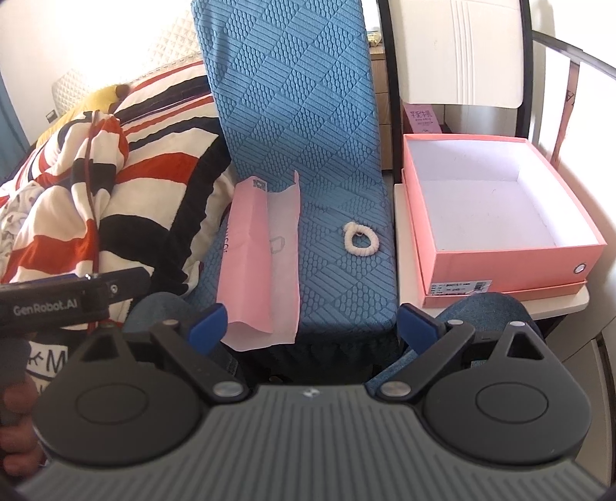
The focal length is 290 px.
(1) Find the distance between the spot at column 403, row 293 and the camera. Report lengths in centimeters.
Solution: Depth: 41.5 centimeters.
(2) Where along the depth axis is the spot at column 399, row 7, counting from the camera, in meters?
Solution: About 0.385 meters.
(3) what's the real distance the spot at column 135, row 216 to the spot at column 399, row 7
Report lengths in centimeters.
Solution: About 61.3 centimeters apart.
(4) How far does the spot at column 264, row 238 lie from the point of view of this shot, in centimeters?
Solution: Depth: 48.6 centimeters.
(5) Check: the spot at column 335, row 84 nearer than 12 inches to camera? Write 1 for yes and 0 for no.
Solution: 0
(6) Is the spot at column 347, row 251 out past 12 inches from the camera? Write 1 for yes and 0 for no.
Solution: 1
